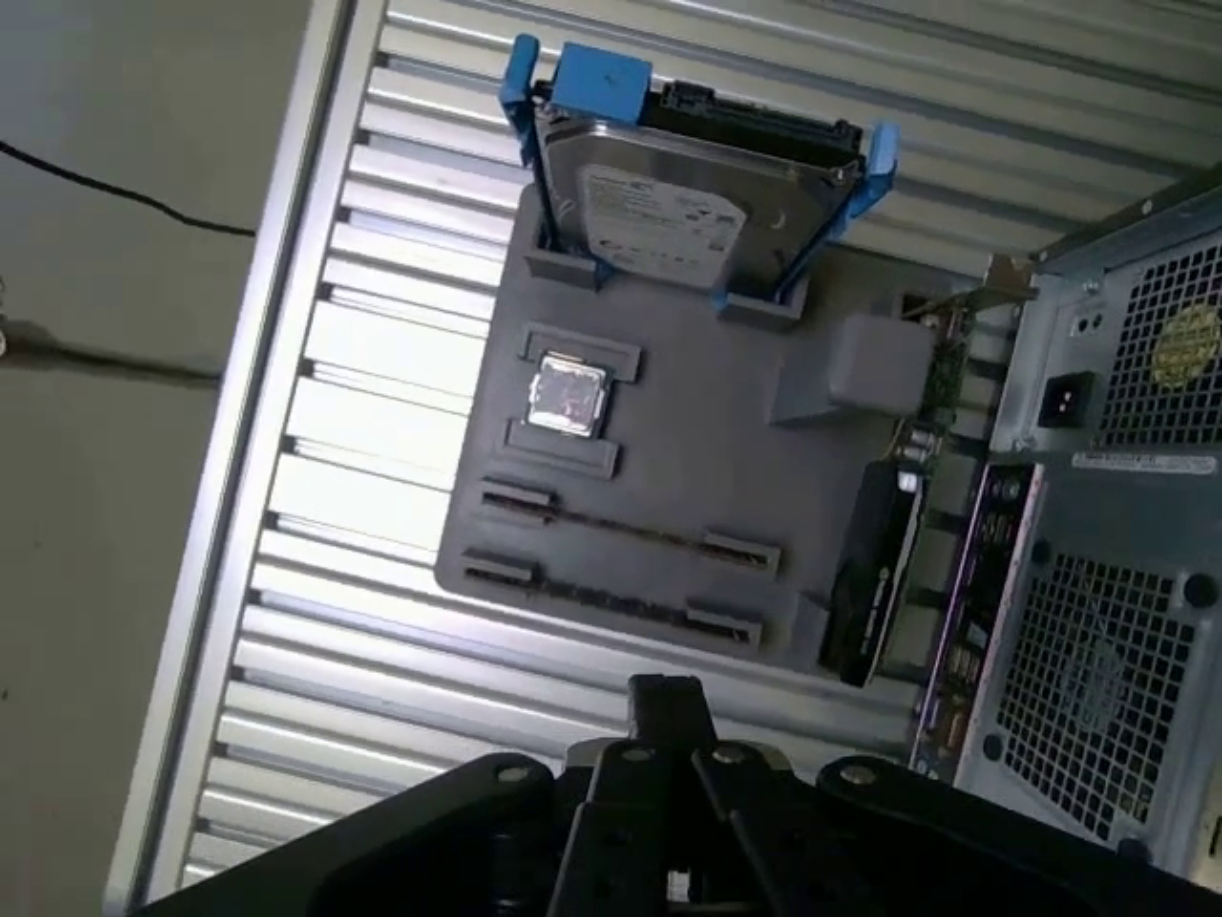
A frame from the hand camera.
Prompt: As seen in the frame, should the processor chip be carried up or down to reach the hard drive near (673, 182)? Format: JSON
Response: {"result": "up"}

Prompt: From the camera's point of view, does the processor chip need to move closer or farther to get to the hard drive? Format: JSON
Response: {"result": "closer"}

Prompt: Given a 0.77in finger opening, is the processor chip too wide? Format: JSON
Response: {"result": true}

